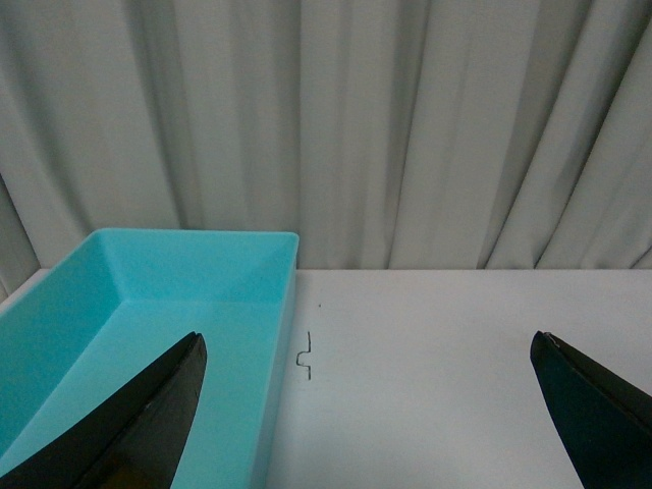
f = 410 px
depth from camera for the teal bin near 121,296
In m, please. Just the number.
0.514
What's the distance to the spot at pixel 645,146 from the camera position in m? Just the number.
0.479
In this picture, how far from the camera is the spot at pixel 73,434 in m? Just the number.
0.066
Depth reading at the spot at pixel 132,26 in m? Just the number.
0.410
